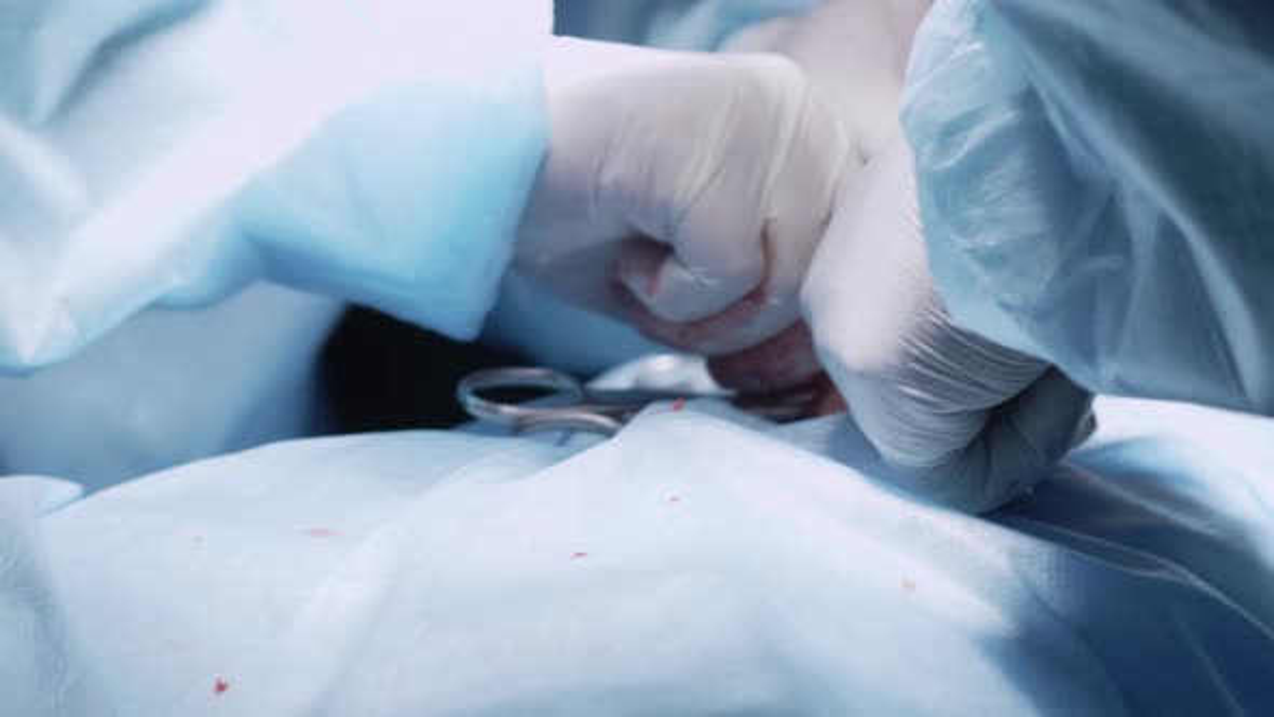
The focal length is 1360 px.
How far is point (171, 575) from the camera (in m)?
0.334
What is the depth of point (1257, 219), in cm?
26.2
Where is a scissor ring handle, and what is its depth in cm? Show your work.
Pixel: (530, 413)
Edges: (456, 387), (618, 424)
Size in the image = sqrt((618 - 456)^2 + (424 - 387)^2) = 166 px
True size ≈ 5.6 cm
Distance from the camera = focal length * true size / size in the image = 1360 * 5.6 / 166 = 45.9 cm
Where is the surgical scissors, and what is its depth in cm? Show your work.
Pixel: (577, 402)
Edges: (456, 398), (802, 411)
Size in the image = sqrt((802 - 456)^2 + (411 - 398)^2) = 346 px
True size ≈ 11.8 cm
Distance from the camera = focal length * true size / size in the image = 1360 * 11.8 / 346 = 46.4 cm
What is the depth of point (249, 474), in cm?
39.4
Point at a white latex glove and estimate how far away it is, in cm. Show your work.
Pixel: (927, 361)
Edges: (836, 210), (1018, 491)
Size in the image = sqrt((1018 - 836)^2 + (491 - 210)^2) = 335 px
True size ≈ 8.9 cm
Distance from the camera = focal length * true size / size in the image = 1360 * 8.9 / 335 = 36.1 cm
